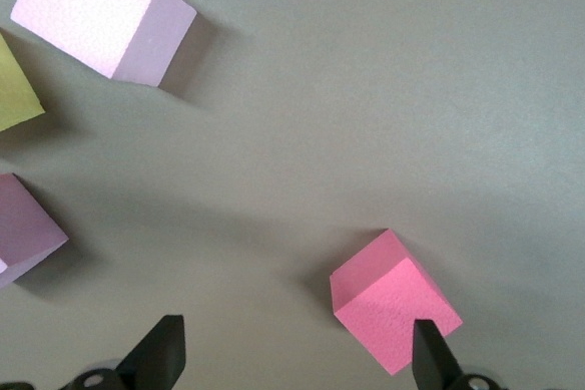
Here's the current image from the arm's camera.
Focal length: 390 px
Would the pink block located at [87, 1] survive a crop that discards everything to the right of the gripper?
yes
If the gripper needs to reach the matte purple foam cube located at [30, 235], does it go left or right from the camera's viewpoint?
left
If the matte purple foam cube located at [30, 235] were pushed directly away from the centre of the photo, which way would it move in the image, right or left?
left
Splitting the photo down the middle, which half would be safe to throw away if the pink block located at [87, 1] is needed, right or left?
right
